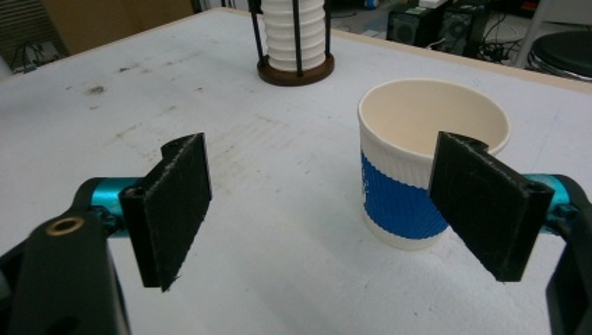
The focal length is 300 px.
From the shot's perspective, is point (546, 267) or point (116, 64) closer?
point (546, 267)

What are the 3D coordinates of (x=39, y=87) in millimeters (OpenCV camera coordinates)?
(-386, -120, 454)

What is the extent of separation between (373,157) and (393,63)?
0.30m

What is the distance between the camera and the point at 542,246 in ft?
0.65

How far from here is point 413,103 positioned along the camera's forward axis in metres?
0.20

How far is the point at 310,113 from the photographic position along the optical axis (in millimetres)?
337

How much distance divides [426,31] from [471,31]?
223mm

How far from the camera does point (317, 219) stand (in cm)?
22.9

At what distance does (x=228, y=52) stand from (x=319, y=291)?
424mm

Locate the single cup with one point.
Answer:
[426,173]

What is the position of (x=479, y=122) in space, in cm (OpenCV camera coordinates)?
(10.4, -2.5, 17.1)

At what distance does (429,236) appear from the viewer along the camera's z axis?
0.19 m

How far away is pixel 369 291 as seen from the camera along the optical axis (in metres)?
0.19

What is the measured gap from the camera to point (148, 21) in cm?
177.0

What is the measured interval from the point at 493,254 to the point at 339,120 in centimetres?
25.6

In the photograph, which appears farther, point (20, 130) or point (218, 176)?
point (20, 130)

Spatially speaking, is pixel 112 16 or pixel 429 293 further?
pixel 112 16

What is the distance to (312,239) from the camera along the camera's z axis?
0.710 ft
